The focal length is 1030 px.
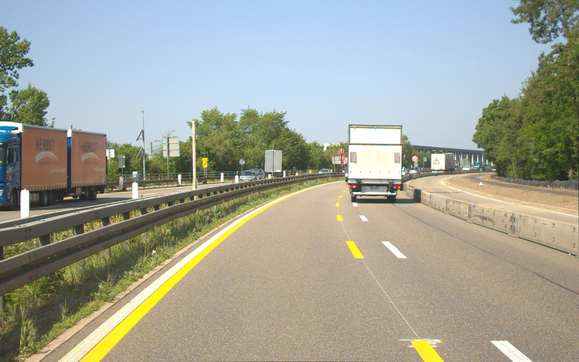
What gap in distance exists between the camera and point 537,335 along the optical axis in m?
9.65

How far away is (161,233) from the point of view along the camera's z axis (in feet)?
63.5

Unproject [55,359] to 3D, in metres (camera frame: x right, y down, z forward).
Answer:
(-1.89, 1.47, 8.39)

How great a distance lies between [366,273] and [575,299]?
149 inches

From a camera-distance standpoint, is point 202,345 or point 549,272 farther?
point 549,272

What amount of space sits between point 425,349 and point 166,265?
759 centimetres

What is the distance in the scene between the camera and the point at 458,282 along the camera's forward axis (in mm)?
14193

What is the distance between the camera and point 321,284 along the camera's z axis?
13.8 meters

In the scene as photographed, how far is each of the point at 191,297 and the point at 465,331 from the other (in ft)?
12.4

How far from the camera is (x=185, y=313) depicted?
11048 millimetres

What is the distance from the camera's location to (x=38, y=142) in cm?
4967

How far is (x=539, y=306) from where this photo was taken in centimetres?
1181

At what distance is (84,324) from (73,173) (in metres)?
46.7

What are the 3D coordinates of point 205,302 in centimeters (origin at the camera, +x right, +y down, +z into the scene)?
(-96, 145, 1209)

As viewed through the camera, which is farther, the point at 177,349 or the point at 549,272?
the point at 549,272

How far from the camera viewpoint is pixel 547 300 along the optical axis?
12272 mm

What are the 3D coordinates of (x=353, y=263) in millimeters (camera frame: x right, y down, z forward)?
(1077, 1400, 16888)

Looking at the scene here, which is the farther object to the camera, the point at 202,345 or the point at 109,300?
the point at 109,300

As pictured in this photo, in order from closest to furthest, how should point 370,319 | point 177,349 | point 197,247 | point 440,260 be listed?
point 177,349
point 370,319
point 440,260
point 197,247

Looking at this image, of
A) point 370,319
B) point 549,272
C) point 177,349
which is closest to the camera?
point 177,349

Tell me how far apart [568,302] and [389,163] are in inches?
1239

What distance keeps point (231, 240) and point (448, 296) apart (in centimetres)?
1040

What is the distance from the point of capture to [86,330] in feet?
32.6
